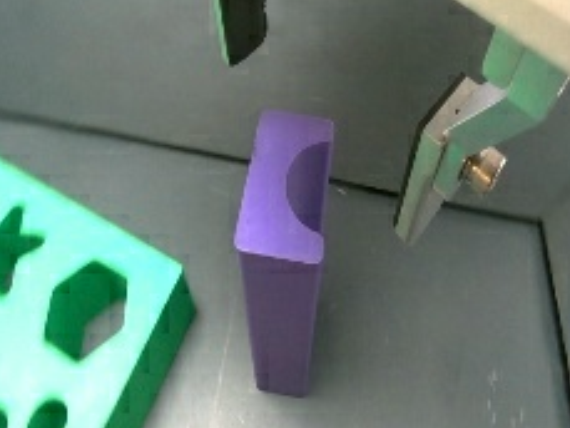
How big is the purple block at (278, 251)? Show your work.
True span: about 15.2 cm
Edges: (267, 390), (290, 112)
Span in pixels = sqrt((290 - 267)^2 + (390 - 112)^2) = 279 px
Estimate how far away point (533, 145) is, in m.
0.325
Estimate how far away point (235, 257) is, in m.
0.319
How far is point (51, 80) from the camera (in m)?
0.363
